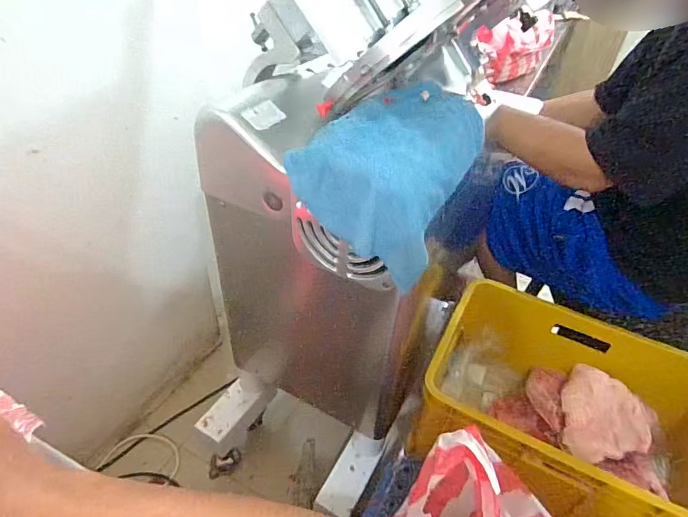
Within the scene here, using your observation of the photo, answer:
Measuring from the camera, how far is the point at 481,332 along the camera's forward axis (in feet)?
3.46

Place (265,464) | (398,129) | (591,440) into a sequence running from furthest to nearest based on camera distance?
(265,464) > (591,440) > (398,129)

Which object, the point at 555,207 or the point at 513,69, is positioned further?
the point at 513,69

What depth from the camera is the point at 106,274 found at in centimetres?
97.2

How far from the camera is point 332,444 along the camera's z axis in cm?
116.3

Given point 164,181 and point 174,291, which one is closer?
point 164,181

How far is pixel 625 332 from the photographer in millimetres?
948

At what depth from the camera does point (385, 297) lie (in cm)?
101.7

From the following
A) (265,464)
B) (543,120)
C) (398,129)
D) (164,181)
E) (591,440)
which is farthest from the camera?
(265,464)

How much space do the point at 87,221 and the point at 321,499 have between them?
740 millimetres

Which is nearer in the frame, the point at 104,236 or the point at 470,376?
the point at 104,236

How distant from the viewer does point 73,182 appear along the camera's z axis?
0.82 meters

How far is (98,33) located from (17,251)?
40.0 centimetres

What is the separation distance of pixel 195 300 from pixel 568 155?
1.05 m

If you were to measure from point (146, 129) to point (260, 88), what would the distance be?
283 mm

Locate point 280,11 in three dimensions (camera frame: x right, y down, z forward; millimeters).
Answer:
(-103, -402, 721)

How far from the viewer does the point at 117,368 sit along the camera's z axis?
1109 mm

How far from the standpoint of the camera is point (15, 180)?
73.3 centimetres

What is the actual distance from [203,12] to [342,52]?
0.29 m

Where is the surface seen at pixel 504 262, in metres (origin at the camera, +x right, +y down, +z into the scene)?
(0.433, 0.011, 1.178)

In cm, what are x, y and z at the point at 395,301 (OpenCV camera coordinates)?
(11.8, 9.9, 101.2)

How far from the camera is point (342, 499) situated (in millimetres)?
932

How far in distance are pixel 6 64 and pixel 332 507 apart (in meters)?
0.97
